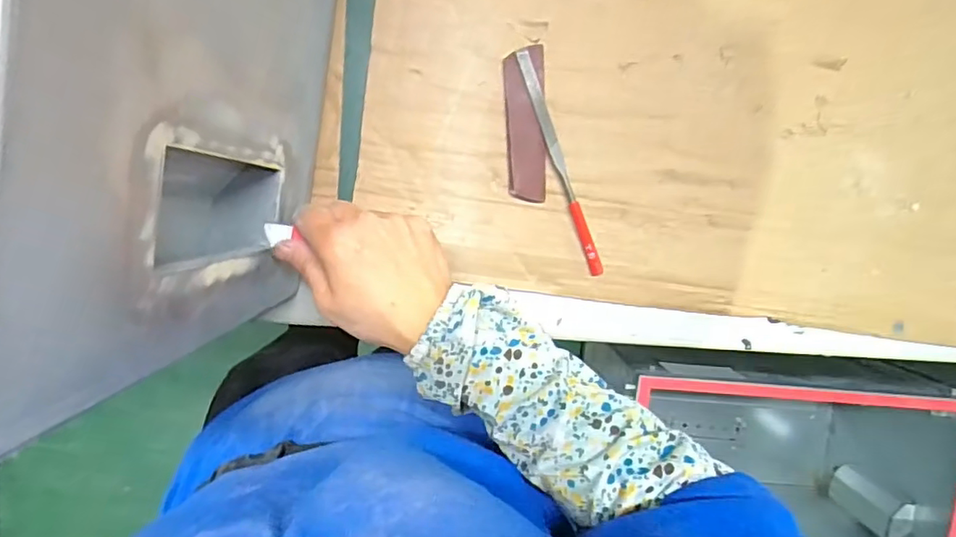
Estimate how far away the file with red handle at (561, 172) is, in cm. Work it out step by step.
Endpoints: (520, 49), (599, 275)
Physical size: about 18.6 cm
Size in pixels = sqrt((599 - 520)^2 + (275 - 49)^2) = 239 px
Focal length: about 570 px
Depth = focal length * physical size / size in pixels = 570 * 18.6 / 239 = 44.4 cm
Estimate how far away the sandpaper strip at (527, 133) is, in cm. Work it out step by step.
Endpoints: (522, 48), (527, 201)
Physical size: about 11.8 cm
Size in pixels = sqrt((527 - 522)^2 + (201 - 48)^2) = 153 px
Depth = focal length * physical size / size in pixels = 570 * 11.8 / 153 = 44.0 cm
